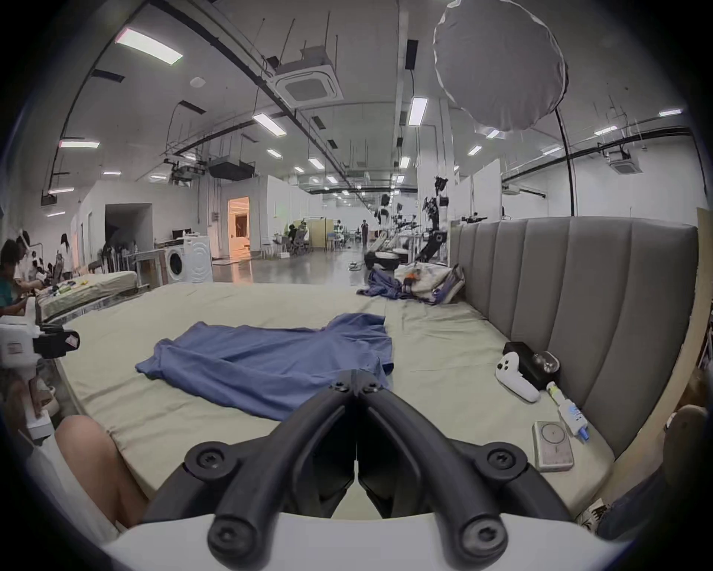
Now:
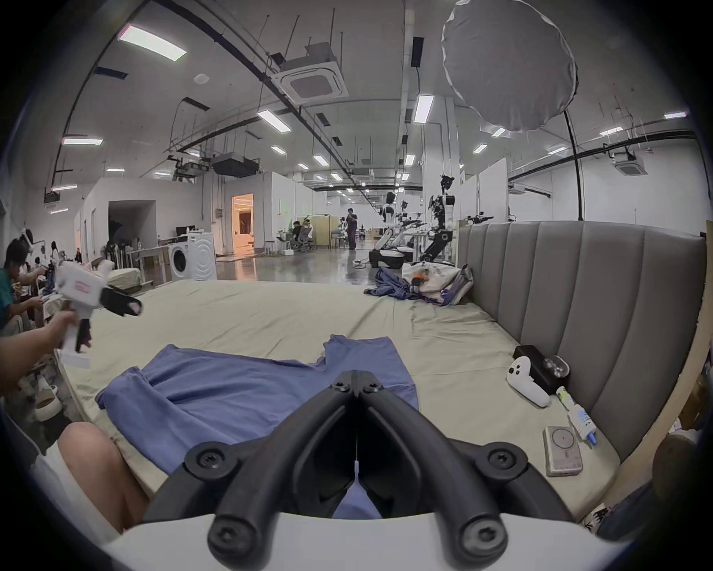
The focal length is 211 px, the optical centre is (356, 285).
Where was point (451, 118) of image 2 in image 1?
[445, 120]
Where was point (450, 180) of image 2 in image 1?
[444, 181]
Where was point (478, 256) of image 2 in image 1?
[468, 255]
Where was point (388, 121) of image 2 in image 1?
[383, 124]
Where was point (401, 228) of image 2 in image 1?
[397, 229]
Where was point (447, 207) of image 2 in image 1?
[441, 209]
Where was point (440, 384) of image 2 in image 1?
[428, 380]
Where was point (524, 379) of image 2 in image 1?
[512, 374]
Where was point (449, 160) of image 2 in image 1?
[443, 162]
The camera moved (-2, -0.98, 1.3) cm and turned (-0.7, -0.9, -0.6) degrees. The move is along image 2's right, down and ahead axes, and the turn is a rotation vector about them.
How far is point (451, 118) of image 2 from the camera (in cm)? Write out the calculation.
Same point in image 1: (445, 120)
Lens distortion: too large to triangulate
Estimated depth ≈ 468.4 cm
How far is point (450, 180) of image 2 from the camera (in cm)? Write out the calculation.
Same point in image 1: (444, 181)
Lens distortion: too large to triangulate
Estimated depth ≈ 233.3 cm
